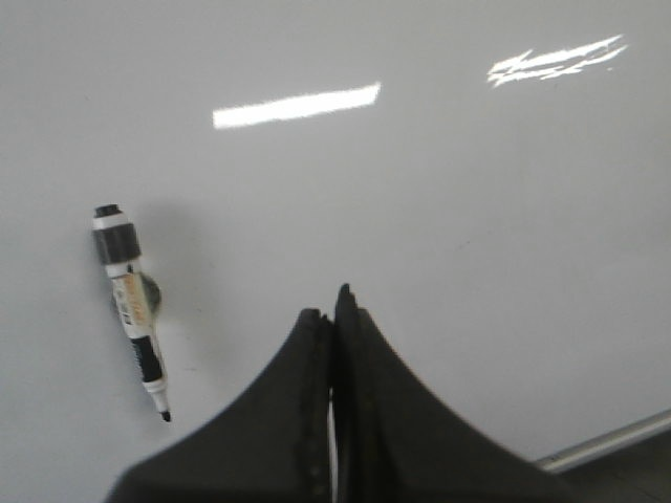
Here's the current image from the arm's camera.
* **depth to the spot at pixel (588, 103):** 41 cm
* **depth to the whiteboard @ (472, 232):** 40 cm
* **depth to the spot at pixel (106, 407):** 34 cm
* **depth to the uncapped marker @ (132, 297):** 31 cm
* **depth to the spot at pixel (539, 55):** 39 cm
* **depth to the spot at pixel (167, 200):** 34 cm
